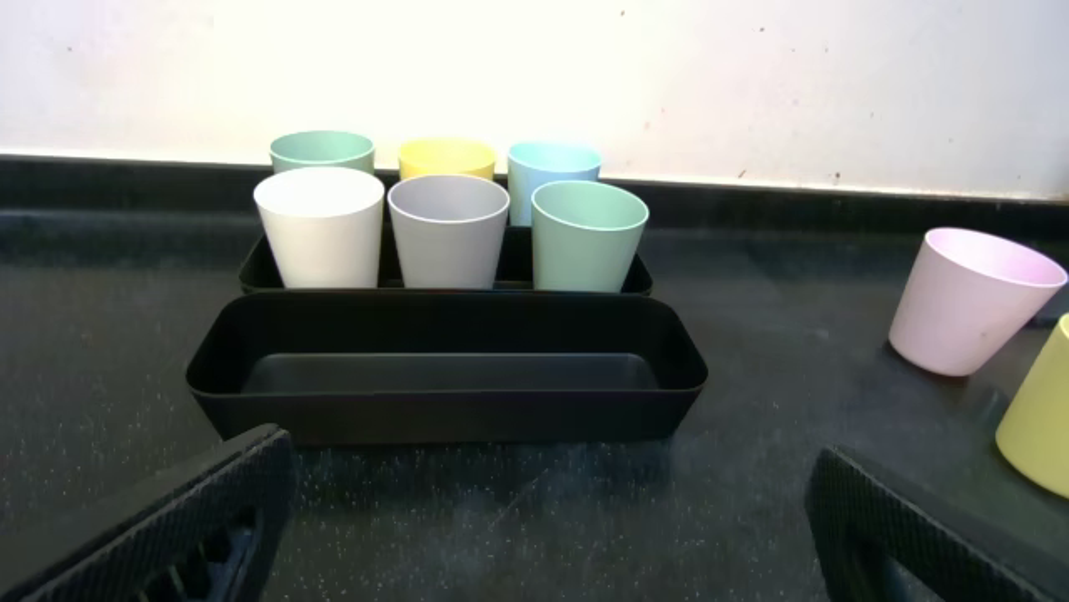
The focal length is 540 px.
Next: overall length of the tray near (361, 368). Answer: 28 cm
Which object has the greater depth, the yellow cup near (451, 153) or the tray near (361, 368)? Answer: the yellow cup
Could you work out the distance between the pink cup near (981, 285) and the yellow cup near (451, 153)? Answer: 39 cm
